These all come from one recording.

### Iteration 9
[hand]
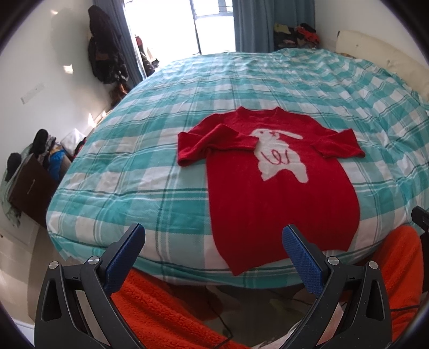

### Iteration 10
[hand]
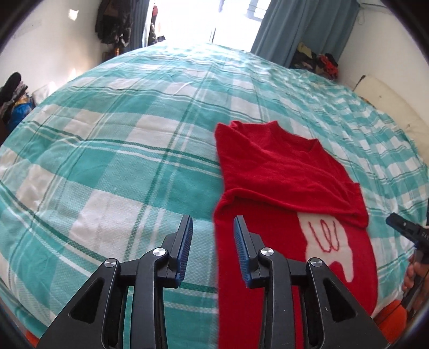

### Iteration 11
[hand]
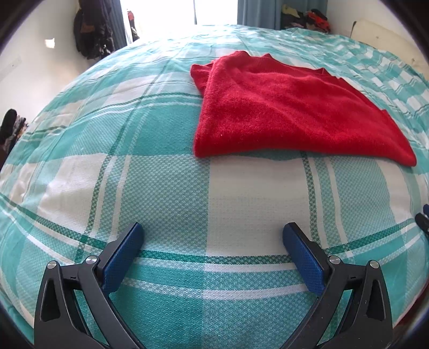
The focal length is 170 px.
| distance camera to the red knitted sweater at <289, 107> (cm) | 13.2 |
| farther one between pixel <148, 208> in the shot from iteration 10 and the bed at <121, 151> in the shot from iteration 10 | bed at <121, 151> in the shot from iteration 10 |
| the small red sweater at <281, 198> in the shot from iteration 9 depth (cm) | 29.7 |
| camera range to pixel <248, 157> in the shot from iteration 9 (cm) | 37.9 |
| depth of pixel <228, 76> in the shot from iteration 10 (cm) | 52.0 |
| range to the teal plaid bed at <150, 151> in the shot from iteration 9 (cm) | 46.9 |
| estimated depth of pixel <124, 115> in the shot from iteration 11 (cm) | 16.0 |
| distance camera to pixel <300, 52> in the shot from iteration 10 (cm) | 145.8 |
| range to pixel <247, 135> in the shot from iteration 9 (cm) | 44.3 |
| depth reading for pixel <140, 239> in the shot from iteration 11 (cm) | 8.5 |
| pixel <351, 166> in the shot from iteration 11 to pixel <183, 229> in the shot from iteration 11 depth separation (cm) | 2.5 |
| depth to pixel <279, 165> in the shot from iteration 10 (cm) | 25.6 |
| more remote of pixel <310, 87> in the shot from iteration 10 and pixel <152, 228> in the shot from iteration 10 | pixel <310, 87> in the shot from iteration 10 |
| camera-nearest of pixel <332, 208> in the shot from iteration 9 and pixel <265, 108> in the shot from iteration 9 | pixel <332, 208> in the shot from iteration 9 |
